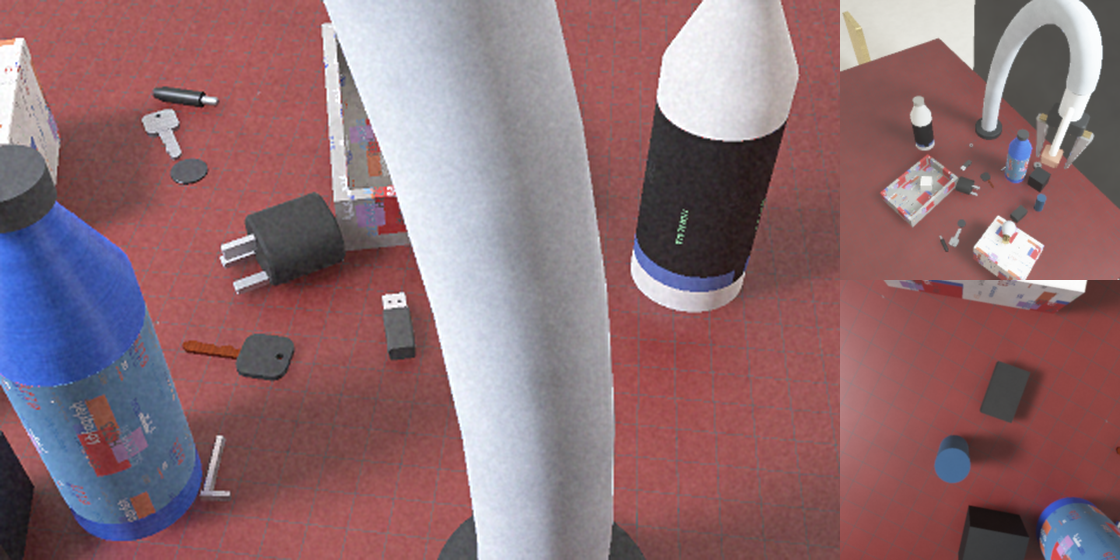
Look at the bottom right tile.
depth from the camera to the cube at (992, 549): 0.26 m
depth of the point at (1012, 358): 0.29 m
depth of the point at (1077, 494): 0.30 m
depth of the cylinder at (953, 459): 0.24 m
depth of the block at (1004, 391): 0.27 m
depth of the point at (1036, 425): 0.30 m
